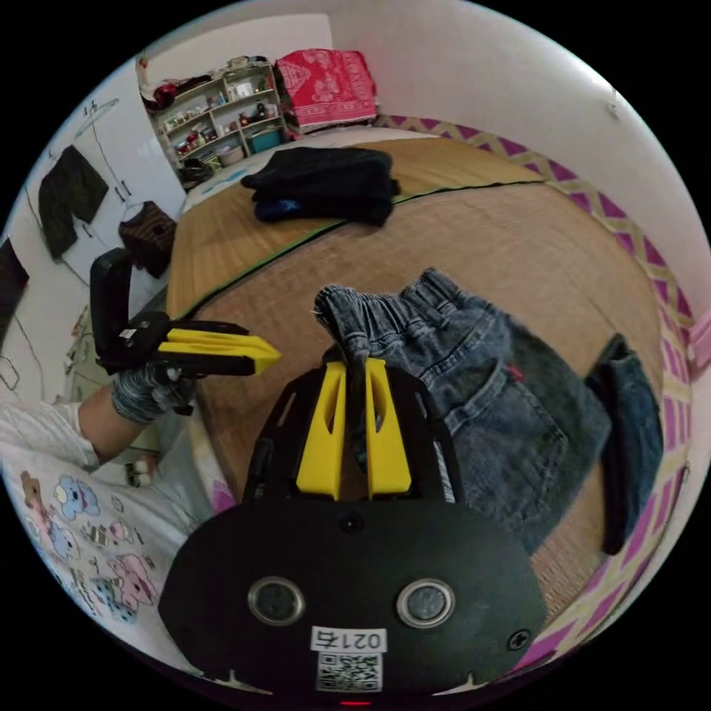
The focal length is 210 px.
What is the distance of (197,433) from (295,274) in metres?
0.29

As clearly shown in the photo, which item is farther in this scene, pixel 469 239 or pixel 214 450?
pixel 469 239

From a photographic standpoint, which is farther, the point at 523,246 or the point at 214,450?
the point at 523,246

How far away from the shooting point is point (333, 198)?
0.39 m

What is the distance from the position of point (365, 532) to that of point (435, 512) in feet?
0.06

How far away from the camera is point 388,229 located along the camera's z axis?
365 millimetres

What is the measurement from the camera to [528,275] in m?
0.30

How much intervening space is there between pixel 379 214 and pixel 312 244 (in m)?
0.15

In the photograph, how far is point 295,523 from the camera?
44 mm

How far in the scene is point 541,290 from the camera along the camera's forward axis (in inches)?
11.09

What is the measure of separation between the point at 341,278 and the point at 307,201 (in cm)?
25.5

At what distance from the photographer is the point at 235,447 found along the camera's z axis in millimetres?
218

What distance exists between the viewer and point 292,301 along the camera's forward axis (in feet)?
0.99

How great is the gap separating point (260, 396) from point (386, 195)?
44.9 centimetres

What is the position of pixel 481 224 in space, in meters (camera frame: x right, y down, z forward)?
(0.281, -0.311, 0.371)

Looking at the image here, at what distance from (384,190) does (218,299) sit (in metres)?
0.40

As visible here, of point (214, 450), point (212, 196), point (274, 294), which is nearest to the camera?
point (214, 450)

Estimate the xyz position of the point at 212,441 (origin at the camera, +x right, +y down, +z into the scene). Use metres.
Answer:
(-0.193, 0.106, 0.226)

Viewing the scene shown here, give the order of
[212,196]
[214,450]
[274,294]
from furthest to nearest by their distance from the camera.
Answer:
[212,196]
[274,294]
[214,450]

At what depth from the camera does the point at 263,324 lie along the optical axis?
0.29 meters

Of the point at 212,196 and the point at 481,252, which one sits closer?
the point at 481,252

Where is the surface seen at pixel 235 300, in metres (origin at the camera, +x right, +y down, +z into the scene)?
(-0.212, -0.103, 0.318)

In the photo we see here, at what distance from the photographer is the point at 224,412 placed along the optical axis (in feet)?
0.78
